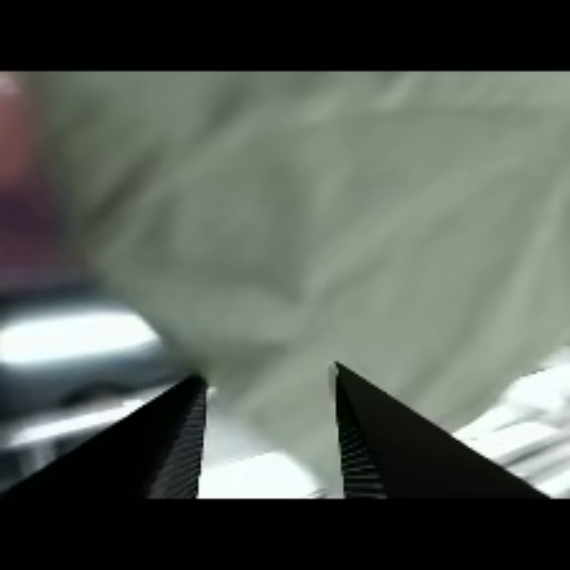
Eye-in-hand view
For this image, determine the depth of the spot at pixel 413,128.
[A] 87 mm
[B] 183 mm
B
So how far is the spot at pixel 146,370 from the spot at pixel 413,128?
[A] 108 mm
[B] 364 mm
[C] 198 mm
A
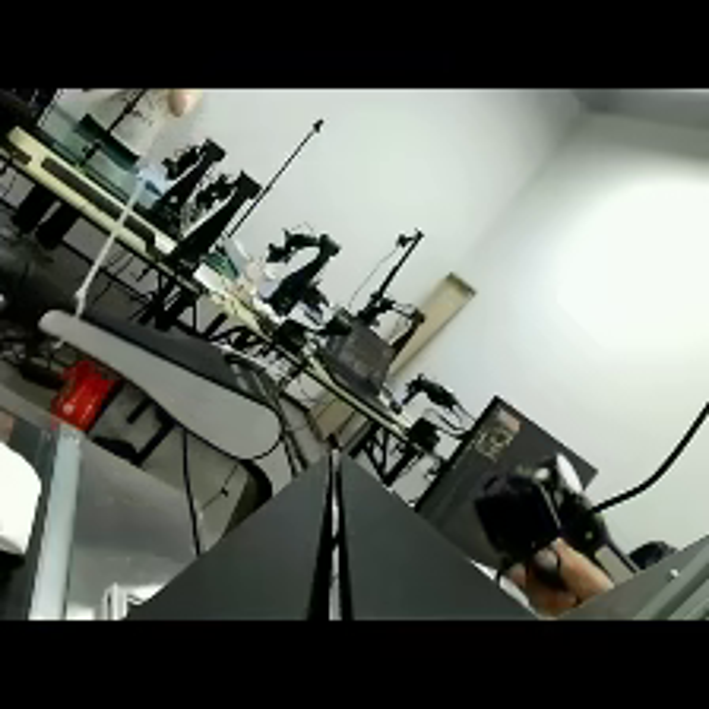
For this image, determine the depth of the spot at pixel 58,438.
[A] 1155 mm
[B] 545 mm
A
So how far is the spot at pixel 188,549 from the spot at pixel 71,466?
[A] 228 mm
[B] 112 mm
A
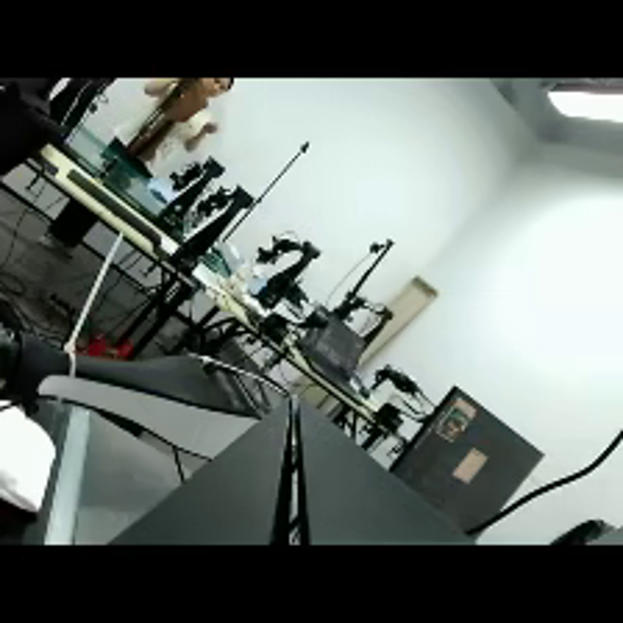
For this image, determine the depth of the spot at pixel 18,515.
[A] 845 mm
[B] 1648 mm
A
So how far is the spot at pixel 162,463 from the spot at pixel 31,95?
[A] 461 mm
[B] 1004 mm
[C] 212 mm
B
